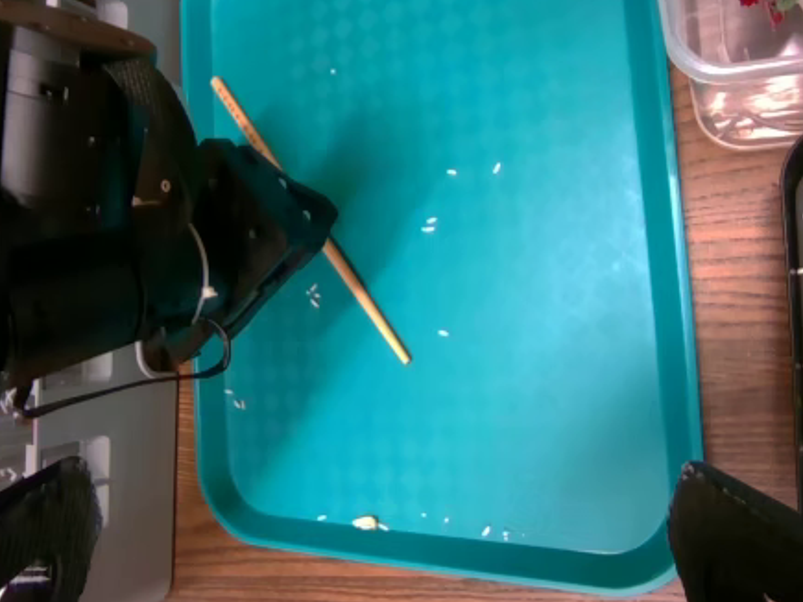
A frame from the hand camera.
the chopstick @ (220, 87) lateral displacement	0.11 m to the left
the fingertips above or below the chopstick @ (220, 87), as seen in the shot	below
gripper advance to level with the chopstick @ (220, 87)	0.36 m
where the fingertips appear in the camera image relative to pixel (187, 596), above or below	above
